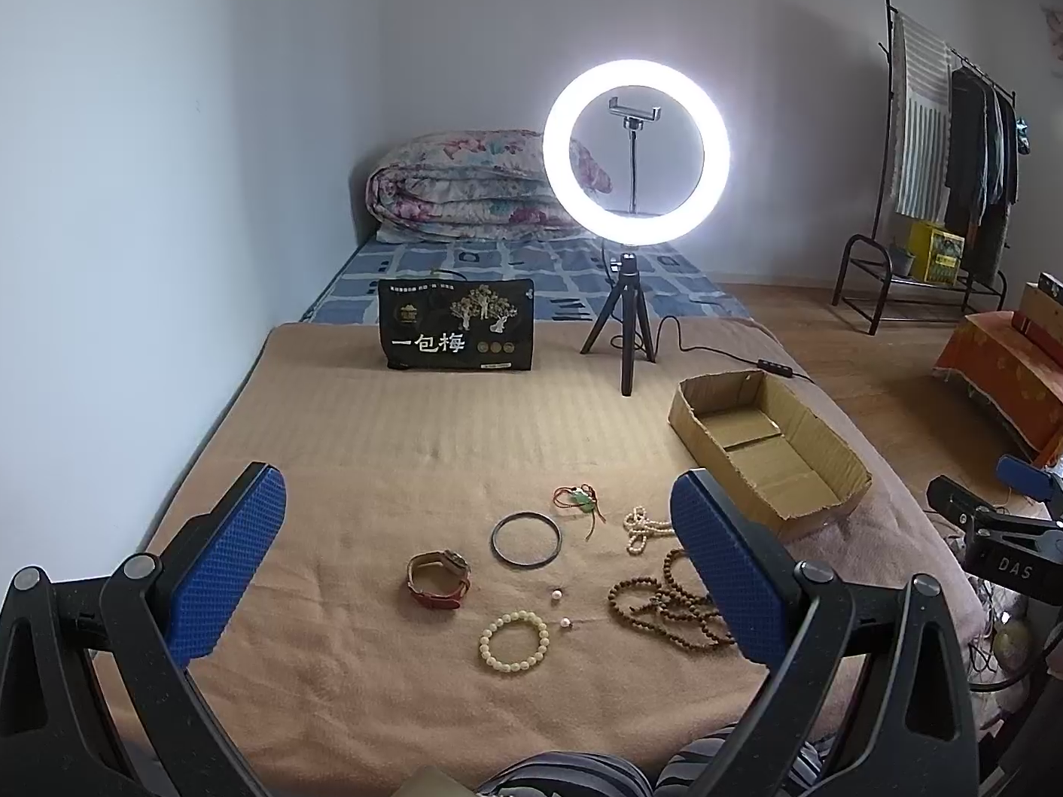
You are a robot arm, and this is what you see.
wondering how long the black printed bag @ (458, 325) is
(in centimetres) 23.7 centimetres
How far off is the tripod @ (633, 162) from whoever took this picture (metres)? 0.581 metres
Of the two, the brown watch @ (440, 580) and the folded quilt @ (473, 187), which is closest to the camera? The brown watch
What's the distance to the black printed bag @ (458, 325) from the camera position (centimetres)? 70.5 centimetres
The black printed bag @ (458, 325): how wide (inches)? 5.6 inches
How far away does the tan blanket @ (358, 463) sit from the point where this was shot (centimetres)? 53.7 centimetres
